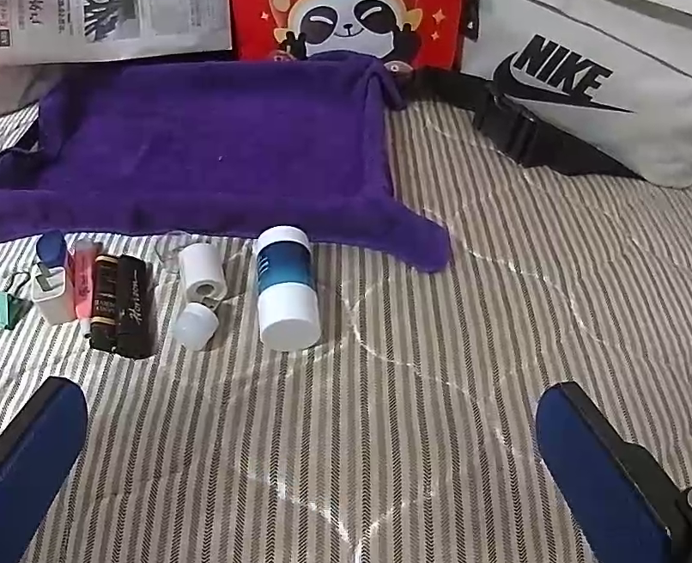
the blue-and-white bottle at pixel 285,286 distance to camera: 305 millimeters.
more remote of the small white bottle at pixel 202,272 and the purple towel at pixel 205,155: The purple towel.
the white charger plug at pixel 50,290 depth value: 306 millimeters.
point 21,435 observed depth: 78 millimeters.
the white Nike bag at pixel 628,61 distance from viewpoint: 367 millimeters.
